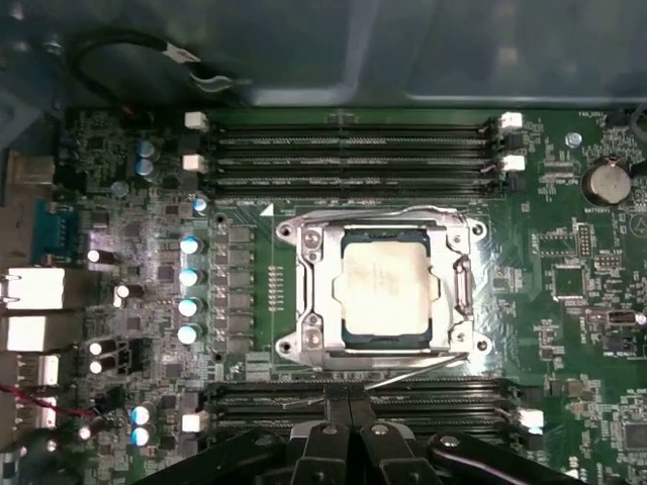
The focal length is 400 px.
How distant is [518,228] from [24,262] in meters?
0.230

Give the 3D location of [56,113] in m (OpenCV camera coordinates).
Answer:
(-0.105, -0.053, 0.157)

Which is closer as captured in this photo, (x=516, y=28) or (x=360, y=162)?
(x=516, y=28)

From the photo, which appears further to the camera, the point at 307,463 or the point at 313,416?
the point at 313,416

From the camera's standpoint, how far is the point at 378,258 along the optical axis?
0.188m

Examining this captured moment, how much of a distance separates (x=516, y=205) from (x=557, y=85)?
5.8 cm

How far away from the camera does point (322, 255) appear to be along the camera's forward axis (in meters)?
0.190

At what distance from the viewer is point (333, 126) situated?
19.7 centimetres

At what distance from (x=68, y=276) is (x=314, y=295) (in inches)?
4.17

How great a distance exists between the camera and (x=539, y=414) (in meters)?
0.172

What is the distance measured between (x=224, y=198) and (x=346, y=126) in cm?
6.9

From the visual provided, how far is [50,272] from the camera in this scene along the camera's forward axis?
163 mm

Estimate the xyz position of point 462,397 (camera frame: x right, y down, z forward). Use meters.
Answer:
(0.066, 0.071, 0.187)

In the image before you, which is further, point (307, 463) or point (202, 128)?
point (202, 128)

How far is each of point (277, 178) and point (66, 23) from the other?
100 mm

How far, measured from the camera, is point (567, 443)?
0.620 ft

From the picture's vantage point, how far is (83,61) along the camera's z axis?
6.04 inches

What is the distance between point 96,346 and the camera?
177 millimetres

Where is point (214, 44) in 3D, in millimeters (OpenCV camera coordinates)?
(-42, -79, 157)

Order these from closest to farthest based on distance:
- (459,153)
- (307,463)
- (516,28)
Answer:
(307,463), (516,28), (459,153)

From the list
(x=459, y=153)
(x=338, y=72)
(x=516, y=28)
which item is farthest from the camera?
(x=459, y=153)

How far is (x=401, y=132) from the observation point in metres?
0.198

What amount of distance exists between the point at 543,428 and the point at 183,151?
0.705 feet
